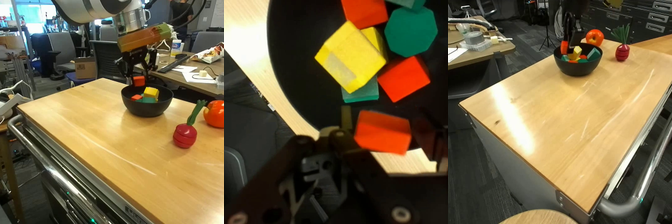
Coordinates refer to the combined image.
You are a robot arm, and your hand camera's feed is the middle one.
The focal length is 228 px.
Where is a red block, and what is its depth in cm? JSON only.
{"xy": [383, 132], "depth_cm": 15.3}
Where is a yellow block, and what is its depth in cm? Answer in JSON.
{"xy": [350, 57], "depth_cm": 16.5}
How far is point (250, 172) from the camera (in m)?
1.104
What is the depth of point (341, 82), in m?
0.176
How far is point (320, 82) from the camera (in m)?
0.213
